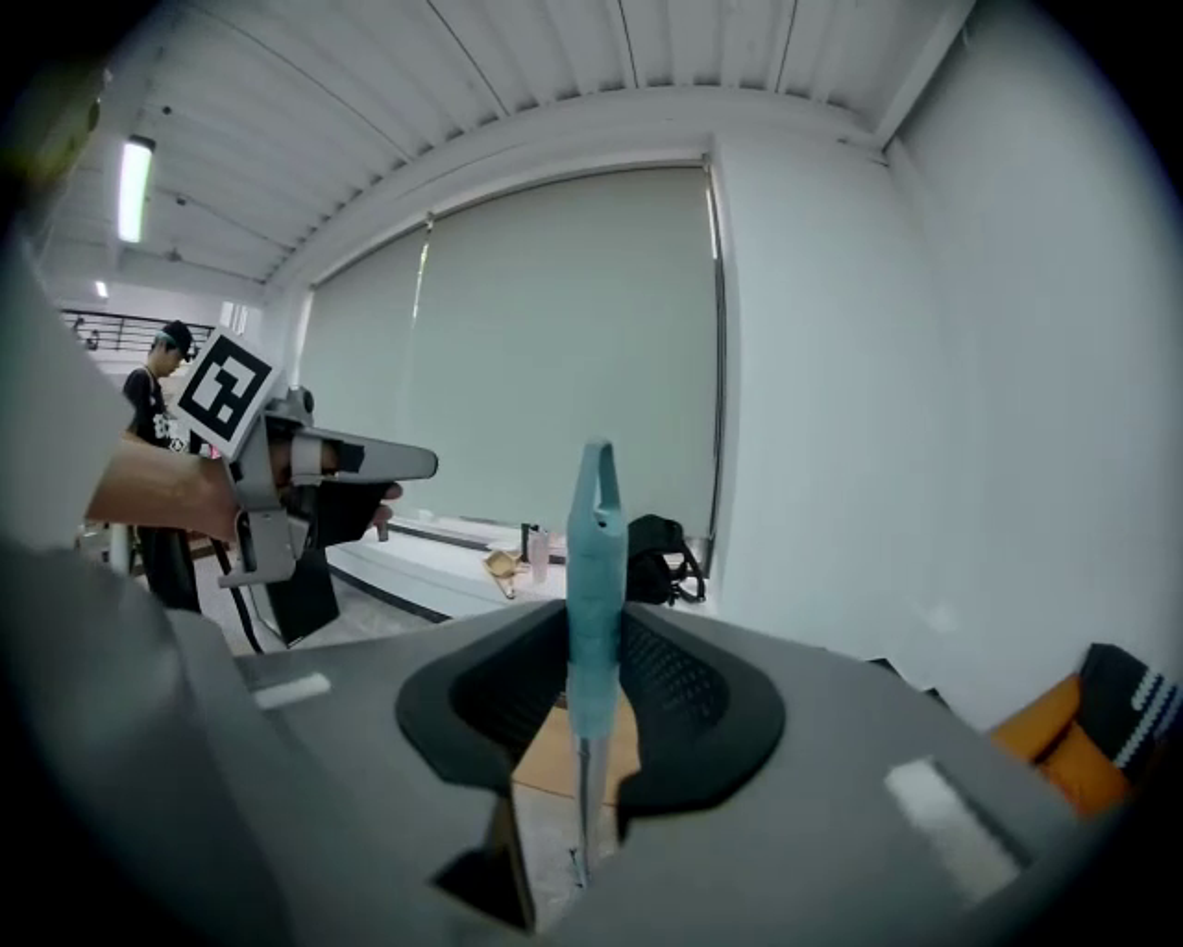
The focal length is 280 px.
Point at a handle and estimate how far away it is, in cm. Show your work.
Pixel: (594, 535)
Edge pixels: (568, 589), (623, 589)
Apparent size = 623 - 568 = 55 px
Real size ≈ 2.0 cm
Distance from the camera = focal length * real size / apparent size = 280 * 2.0 / 55 = 10.2 cm
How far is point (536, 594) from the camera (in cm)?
114.8
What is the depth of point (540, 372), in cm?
126.4
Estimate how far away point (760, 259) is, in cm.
80.9
